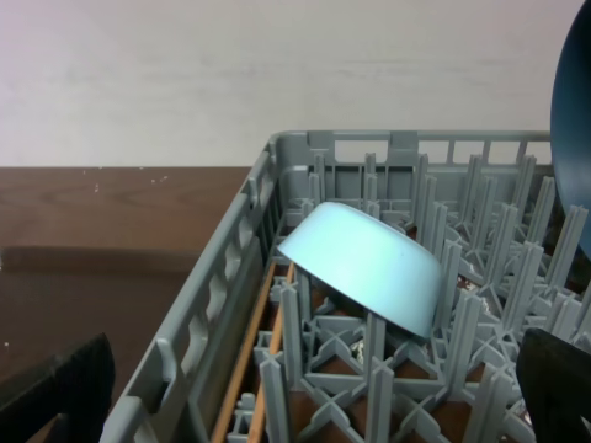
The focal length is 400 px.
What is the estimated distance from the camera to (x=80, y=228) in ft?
1.634

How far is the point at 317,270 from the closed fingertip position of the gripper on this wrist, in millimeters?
135

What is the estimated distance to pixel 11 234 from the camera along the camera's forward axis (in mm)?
495

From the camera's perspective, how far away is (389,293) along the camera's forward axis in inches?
8.78

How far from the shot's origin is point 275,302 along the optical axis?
347mm

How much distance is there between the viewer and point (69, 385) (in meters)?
0.077

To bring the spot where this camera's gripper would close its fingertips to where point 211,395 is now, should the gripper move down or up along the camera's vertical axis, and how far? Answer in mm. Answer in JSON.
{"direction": "down", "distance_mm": 70}

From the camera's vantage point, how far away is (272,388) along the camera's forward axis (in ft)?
0.630

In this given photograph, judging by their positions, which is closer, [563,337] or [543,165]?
[563,337]

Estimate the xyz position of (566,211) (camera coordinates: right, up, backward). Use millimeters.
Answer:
(227, 9, -320)

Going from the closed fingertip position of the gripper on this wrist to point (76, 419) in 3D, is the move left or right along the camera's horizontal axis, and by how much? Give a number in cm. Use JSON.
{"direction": "left", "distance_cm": 4.8}

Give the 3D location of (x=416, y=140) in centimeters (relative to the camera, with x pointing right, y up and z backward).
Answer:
(13.7, 9.1, -44.3)

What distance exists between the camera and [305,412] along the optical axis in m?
0.260

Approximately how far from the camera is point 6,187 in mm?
616

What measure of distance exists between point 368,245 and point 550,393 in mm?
153

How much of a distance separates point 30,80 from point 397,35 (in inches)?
21.34

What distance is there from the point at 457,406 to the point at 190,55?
0.534 meters

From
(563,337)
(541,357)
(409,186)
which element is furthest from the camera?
(409,186)

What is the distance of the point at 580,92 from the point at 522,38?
23.5 centimetres

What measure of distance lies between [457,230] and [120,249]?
0.362 metres

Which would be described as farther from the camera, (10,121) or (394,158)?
(10,121)

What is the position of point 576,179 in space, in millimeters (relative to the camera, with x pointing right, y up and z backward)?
(238, 36, -324)

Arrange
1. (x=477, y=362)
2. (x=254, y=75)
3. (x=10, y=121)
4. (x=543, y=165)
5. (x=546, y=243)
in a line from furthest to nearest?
(x=10, y=121) > (x=254, y=75) > (x=543, y=165) > (x=546, y=243) > (x=477, y=362)

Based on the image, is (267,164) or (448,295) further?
(267,164)

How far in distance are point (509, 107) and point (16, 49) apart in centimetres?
71.1

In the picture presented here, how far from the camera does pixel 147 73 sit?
0.585 m

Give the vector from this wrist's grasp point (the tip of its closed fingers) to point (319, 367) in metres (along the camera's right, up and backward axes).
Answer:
(0.013, -0.070, -0.191)
